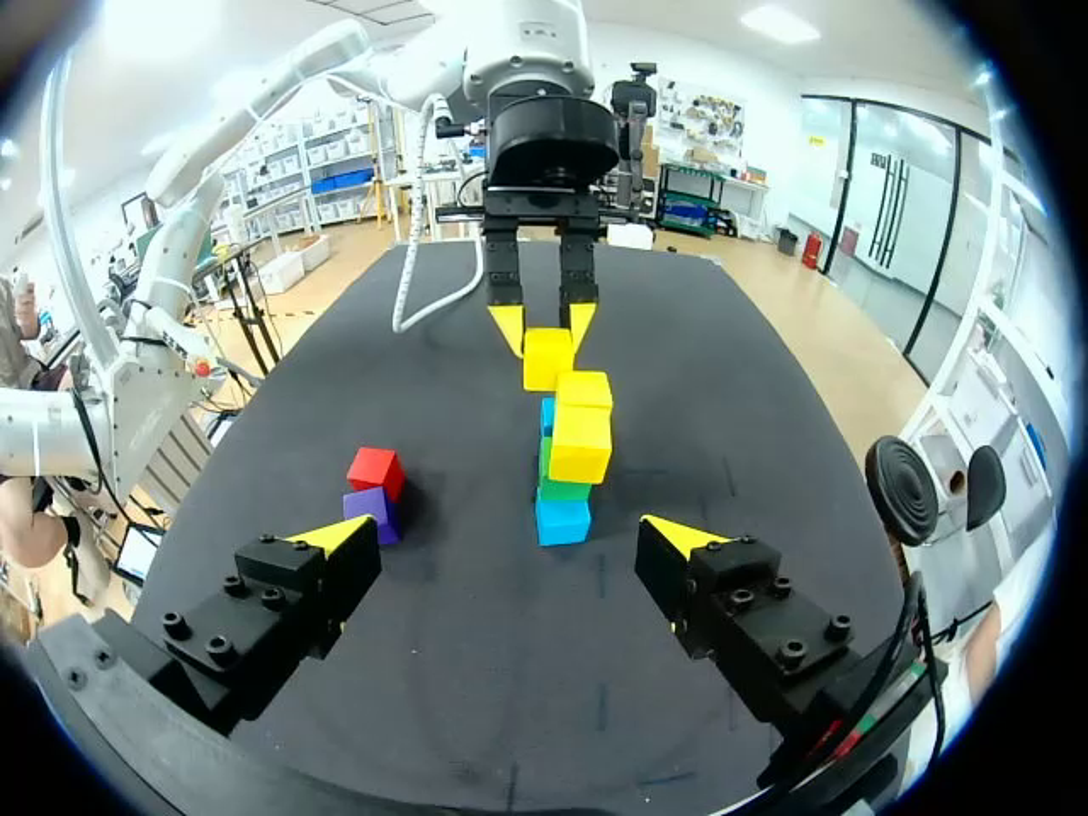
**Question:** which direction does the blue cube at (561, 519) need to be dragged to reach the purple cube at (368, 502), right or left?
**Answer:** left

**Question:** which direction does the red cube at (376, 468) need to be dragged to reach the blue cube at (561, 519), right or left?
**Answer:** right

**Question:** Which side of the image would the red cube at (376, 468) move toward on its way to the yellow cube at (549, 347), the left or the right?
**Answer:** right

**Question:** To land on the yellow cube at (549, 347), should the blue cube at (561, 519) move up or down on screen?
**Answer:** up

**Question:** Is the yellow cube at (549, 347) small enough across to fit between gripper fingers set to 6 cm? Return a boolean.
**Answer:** True

